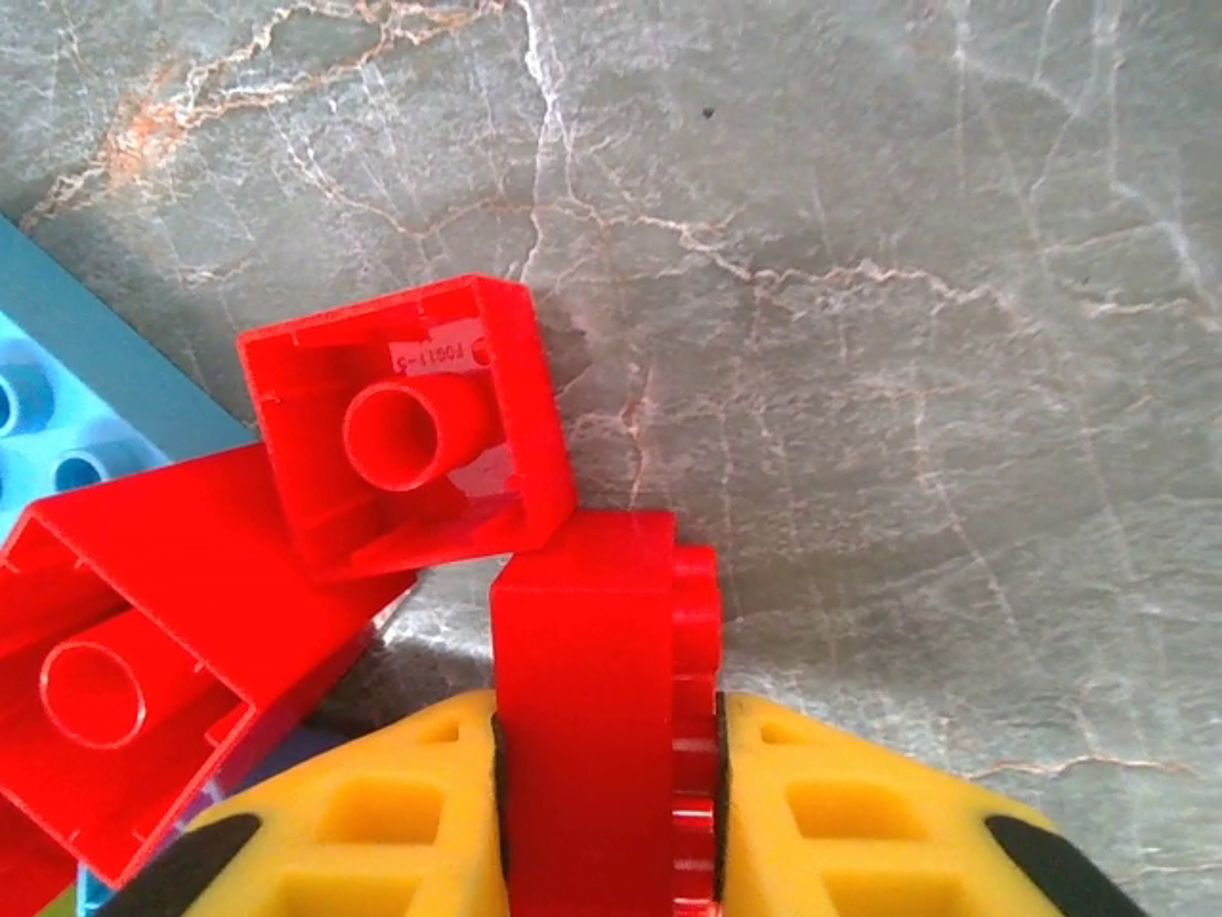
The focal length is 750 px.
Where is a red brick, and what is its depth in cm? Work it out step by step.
Position in the image: (608, 746)
Endpoints: (499, 713), (715, 713)
Size in the image = 715 - 499 = 216 px
Actual size: about 2.4 cm
Distance from the camera = focal length * actual size / size in the image = 750 * 2.4 / 216 = 8.3 cm
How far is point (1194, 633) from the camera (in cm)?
9.9
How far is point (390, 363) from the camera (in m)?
0.10
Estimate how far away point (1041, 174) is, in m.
0.09
